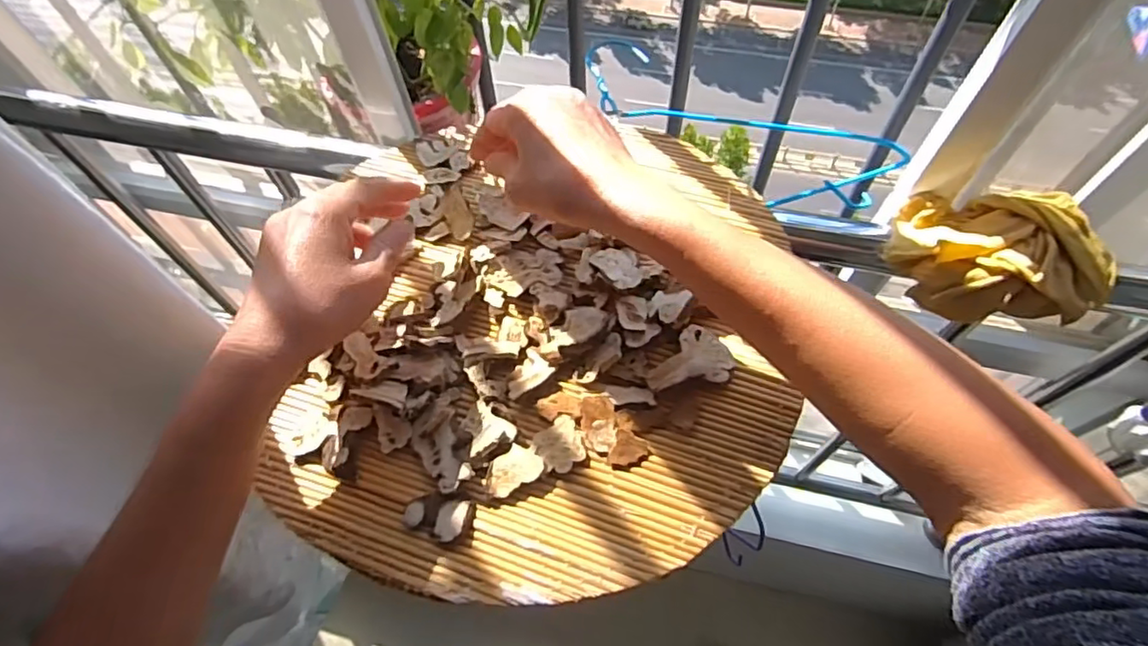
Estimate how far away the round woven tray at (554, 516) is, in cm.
39.2
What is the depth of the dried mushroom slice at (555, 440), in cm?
34.6
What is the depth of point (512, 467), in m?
0.335
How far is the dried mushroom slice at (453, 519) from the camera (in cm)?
32.8
